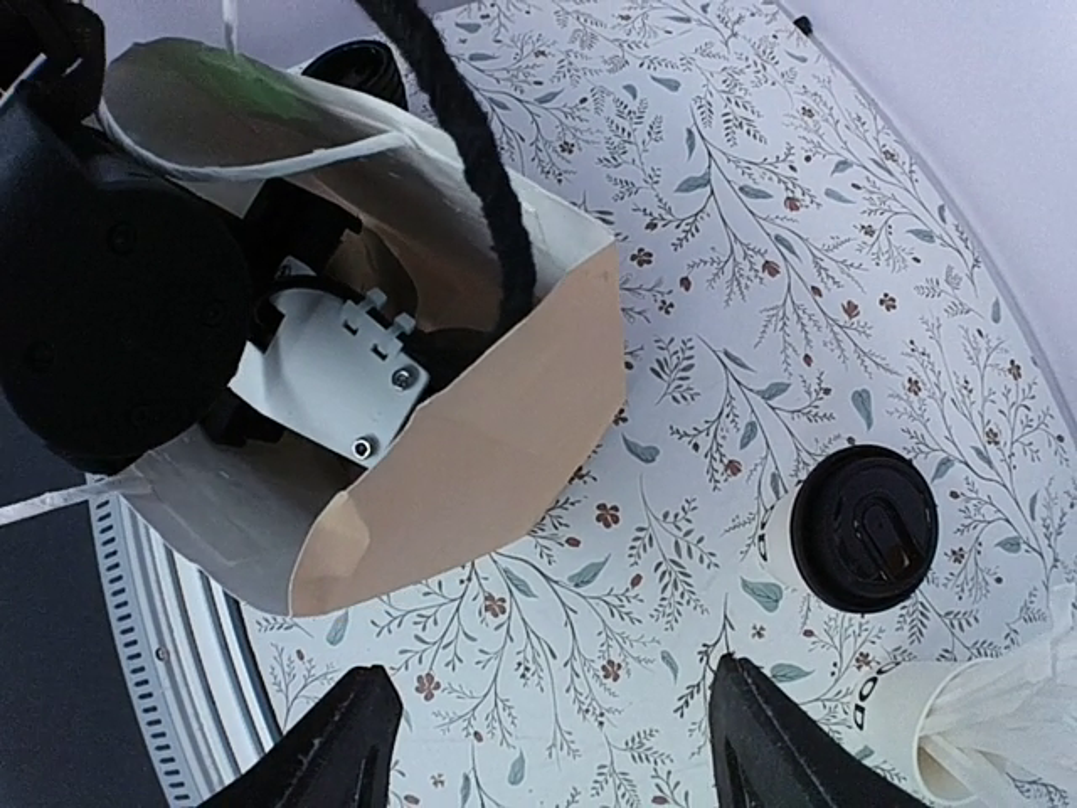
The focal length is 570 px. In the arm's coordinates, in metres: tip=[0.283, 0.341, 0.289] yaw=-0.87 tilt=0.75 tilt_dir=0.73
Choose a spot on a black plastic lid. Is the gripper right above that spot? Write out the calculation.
Black plastic lid: pixel (865, 517)
Spot straight below the gripper: (562, 611)
Offset right in the image ≈ 0.155 m
Offset up in the image ≈ 0.039 m
Image right, in the arm's axes = (cos(yaw), sin(yaw)) = (cos(-0.87), sin(-0.87)) = (0.645, -0.764)
Image up, in the arm's axes = (-sin(yaw), cos(yaw)) = (0.764, 0.645)
Move = offset right · image right + offset up · image up = 0.155 · (0.645, -0.764) + 0.039 · (0.764, 0.645) = (0.130, -0.093) m
Target = tip + move = (0.283, 0.341) + (0.130, -0.093) = (0.413, 0.248) m
Length of the move = √(0.130² + (-0.093)²) = 0.160 m
Lined up (within 0.02 m)? 0.160 ≥ 0.02, so no
